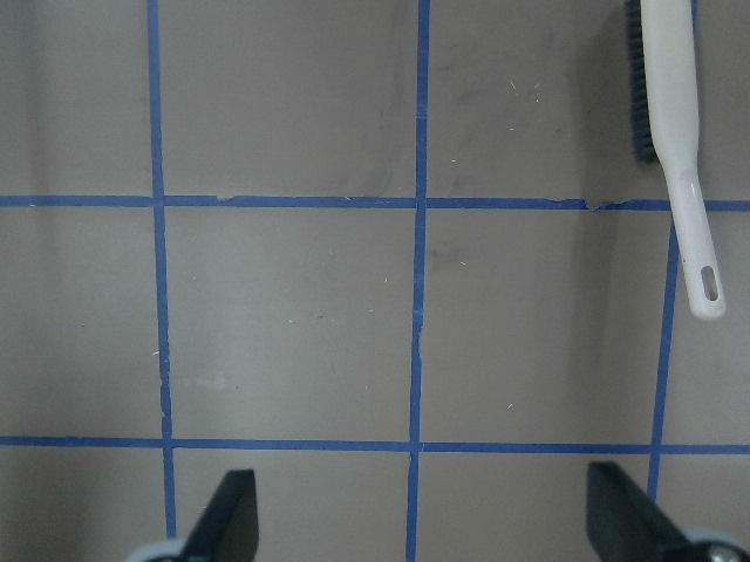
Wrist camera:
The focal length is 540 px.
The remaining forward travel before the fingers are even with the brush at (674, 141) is 29.9 centimeters.
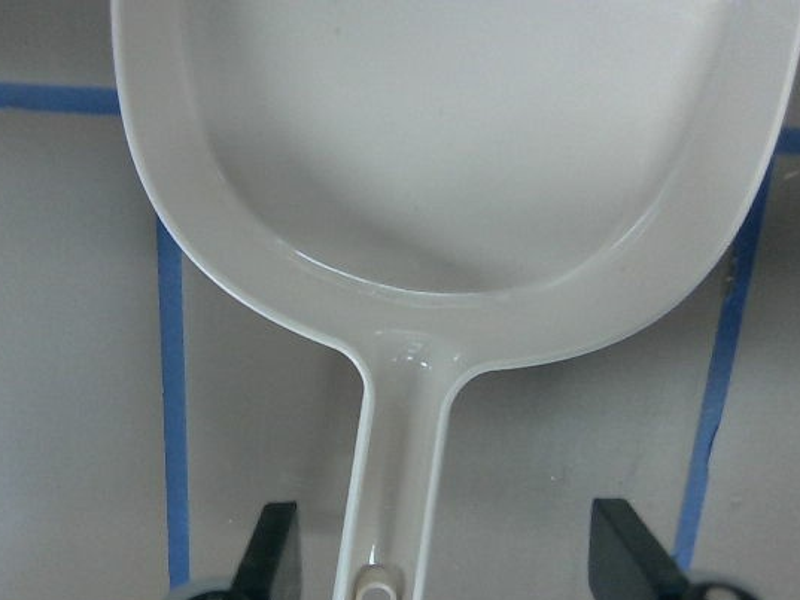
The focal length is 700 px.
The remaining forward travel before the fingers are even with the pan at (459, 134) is 13.8 centimeters.
